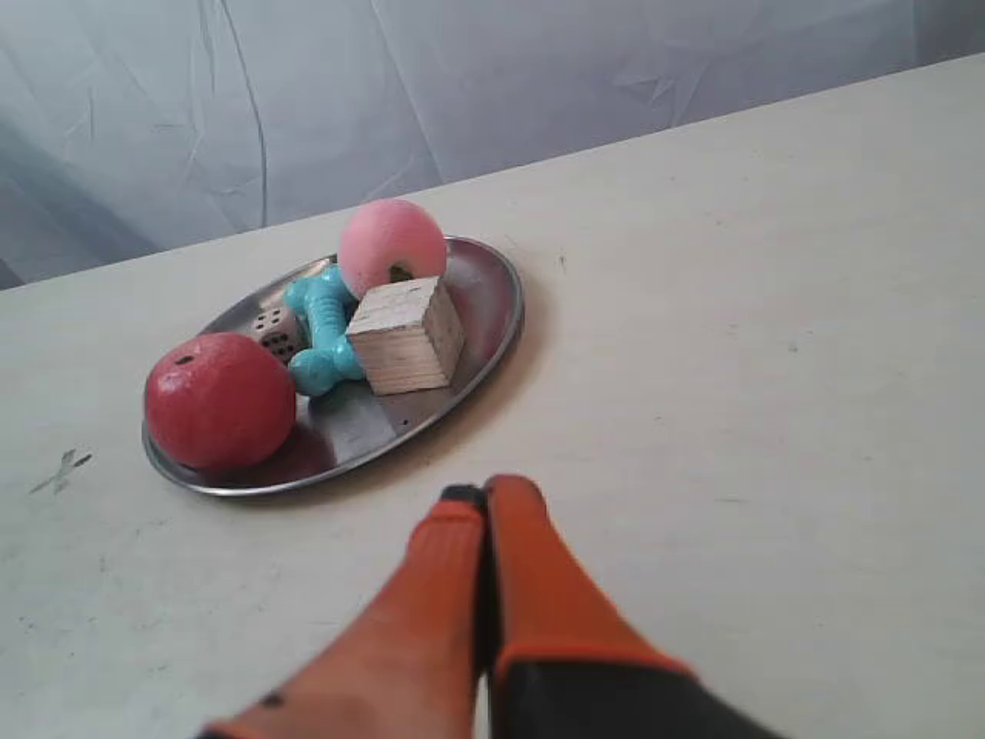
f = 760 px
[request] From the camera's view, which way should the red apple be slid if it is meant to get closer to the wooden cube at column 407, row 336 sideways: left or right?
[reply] right
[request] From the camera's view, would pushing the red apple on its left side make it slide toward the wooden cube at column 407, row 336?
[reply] yes
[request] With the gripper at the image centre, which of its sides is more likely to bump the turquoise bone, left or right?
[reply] left
